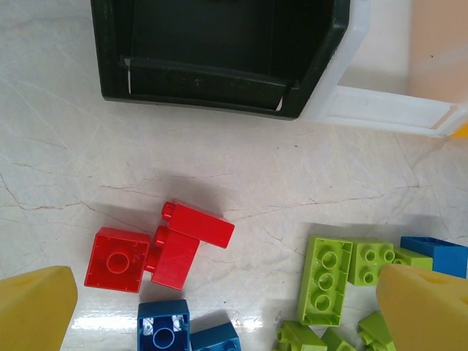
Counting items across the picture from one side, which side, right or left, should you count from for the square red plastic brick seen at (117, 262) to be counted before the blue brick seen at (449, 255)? Left.
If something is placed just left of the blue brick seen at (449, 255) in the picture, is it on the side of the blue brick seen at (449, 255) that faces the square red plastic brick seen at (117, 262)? Yes.
